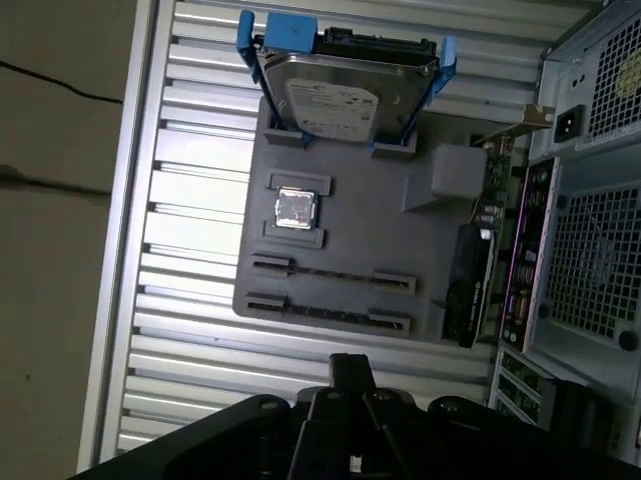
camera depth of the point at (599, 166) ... 256 mm
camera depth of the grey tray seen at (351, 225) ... 358 mm
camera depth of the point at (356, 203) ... 357 mm
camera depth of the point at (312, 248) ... 358 mm
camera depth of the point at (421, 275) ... 357 mm
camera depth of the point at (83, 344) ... 1200 mm
